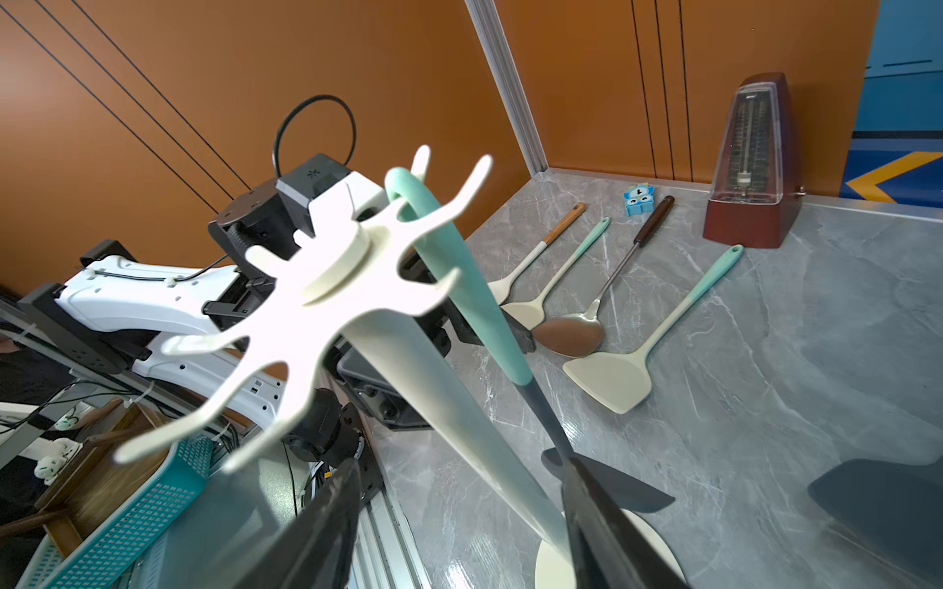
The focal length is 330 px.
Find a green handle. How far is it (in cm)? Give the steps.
Location: (734, 252)
Endpoints: (689, 298), (742, 245)
Apparent size = √((742 − 689)² + (298 − 245)²) = 75 px
Physical size ≈ 11.2 cm
Depth = focal length × physical size / apparent size = 330 × 11.2 / 75 = 49.3 cm
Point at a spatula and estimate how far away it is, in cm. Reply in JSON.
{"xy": [614, 377], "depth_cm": 42.2}
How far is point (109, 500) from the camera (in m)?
0.73
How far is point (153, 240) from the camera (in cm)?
60.2
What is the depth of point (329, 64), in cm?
64.5
